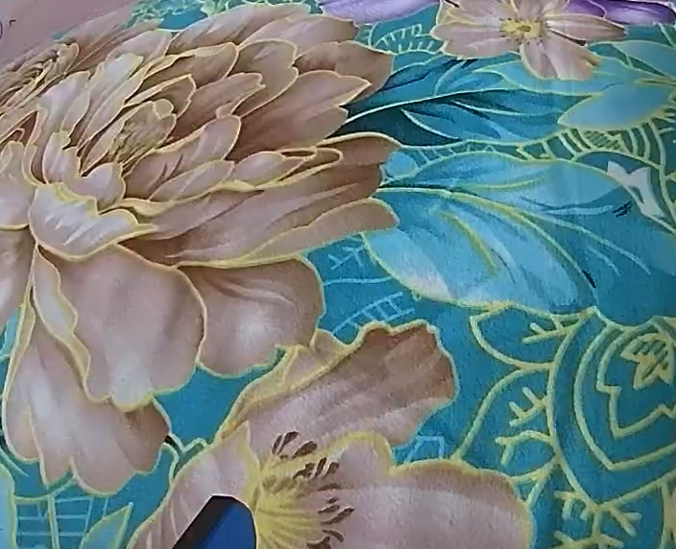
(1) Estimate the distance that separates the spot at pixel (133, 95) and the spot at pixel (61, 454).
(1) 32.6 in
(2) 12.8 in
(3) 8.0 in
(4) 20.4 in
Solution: (3)
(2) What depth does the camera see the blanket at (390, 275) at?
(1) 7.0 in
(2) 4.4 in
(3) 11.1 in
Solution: (1)
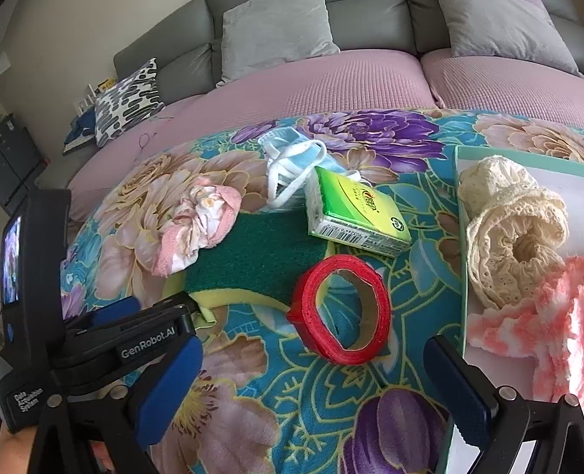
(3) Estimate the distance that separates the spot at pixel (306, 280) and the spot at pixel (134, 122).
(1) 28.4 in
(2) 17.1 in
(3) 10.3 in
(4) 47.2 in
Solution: (4)
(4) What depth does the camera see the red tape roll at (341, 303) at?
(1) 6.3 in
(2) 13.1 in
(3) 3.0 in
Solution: (1)
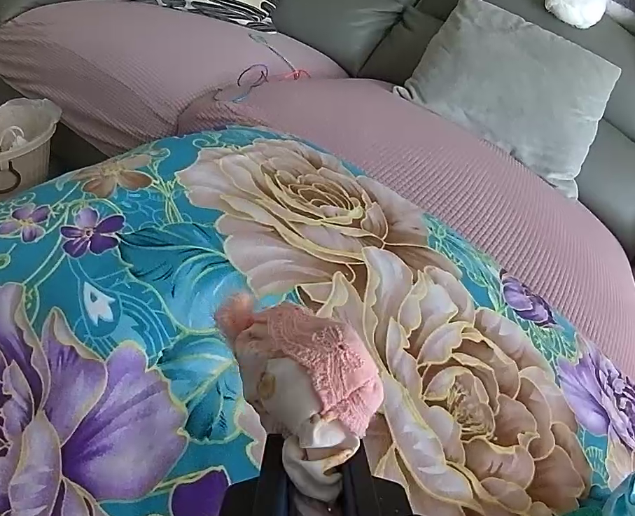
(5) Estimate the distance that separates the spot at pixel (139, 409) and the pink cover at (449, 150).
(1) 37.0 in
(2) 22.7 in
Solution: (2)
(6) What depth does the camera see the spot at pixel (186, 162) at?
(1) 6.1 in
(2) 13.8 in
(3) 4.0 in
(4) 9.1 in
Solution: (2)
